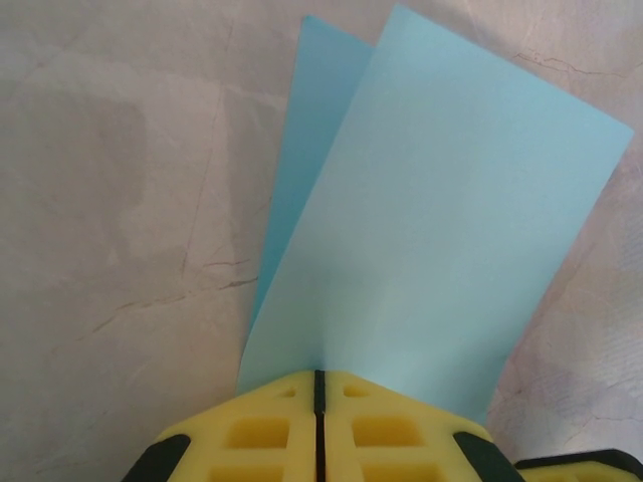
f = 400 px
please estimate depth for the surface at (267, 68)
0.074 m

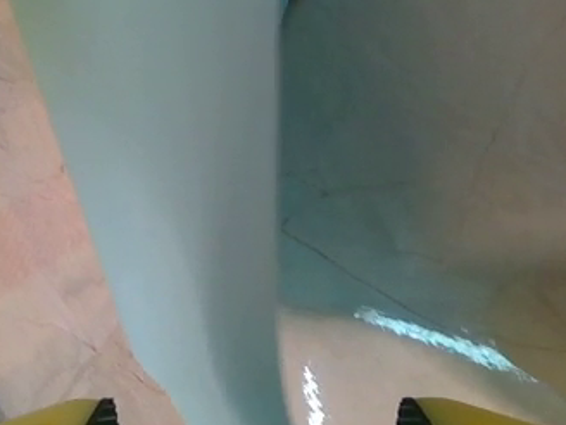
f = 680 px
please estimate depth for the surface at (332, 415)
0.132 m

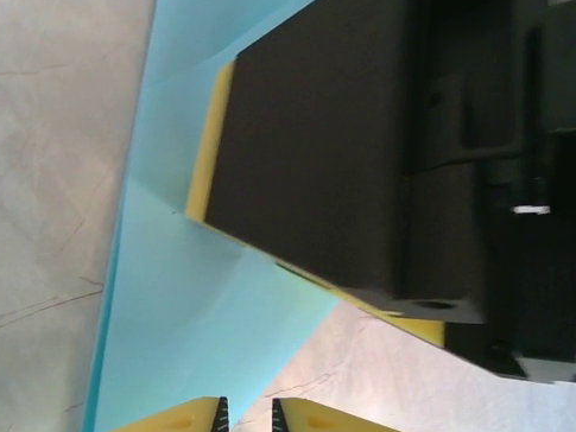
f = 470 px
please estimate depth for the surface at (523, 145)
0.065 m

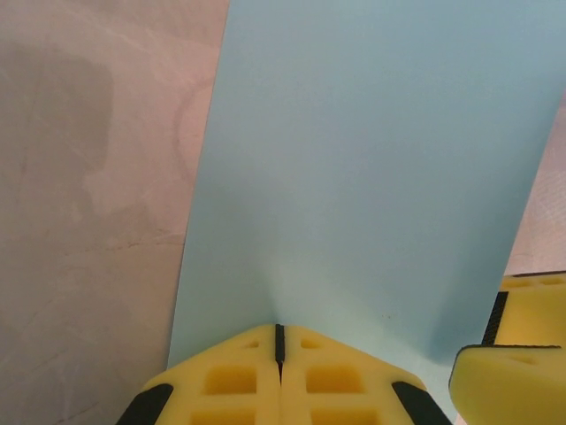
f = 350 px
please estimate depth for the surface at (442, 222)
0.124 m

